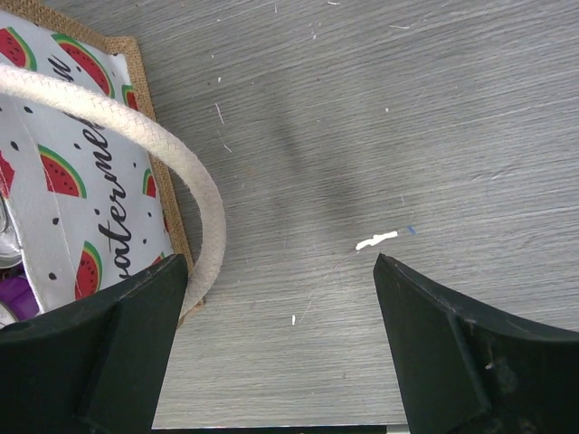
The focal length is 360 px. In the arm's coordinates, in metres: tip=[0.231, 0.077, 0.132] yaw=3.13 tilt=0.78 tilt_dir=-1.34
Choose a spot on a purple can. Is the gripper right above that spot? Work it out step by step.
Purple can: pixel (19, 306)
Where the gripper would land: (319, 224)
Offset right in the image: about -0.152 m
Offset up in the image: about -0.036 m
Image right, in the arm's axes = (cos(yaw), sin(yaw)) = (cos(3.13), sin(3.13)) = (-1.000, 0.012)
Image up, in the arm's axes = (-sin(yaw), cos(yaw)) = (-0.012, -1.000)
Move = offset right * image right + offset up * image up = -0.152 * (-1.000, 0.012) + (-0.036) * (-0.012, -1.000) = (0.152, 0.034) m
Goal = tip + move = (0.231, 0.077) + (0.152, 0.034) = (0.383, 0.111) m
Distance to move = sqrt(0.152^2 + 0.034^2) = 0.156 m
Lined up (within 0.02 m)? 0.156 >= 0.02, so no
